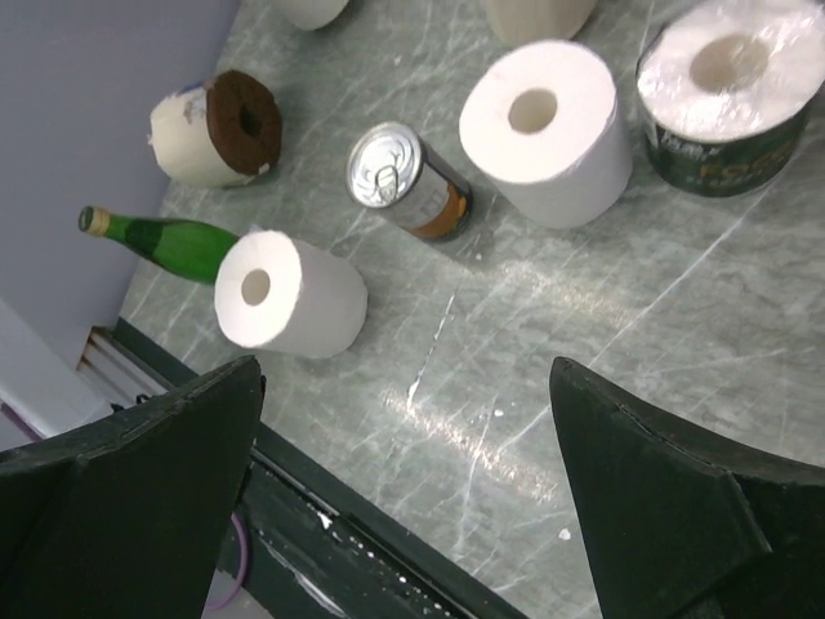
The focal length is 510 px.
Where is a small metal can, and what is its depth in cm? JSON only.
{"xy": [396, 174], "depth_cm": 40.1}
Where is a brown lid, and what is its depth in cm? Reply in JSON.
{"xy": [241, 108], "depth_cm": 57.8}
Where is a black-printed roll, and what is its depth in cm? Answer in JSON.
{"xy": [728, 78], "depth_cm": 29.7}
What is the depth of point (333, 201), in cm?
57.2
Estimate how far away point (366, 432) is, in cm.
49.9
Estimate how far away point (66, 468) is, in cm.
7.0
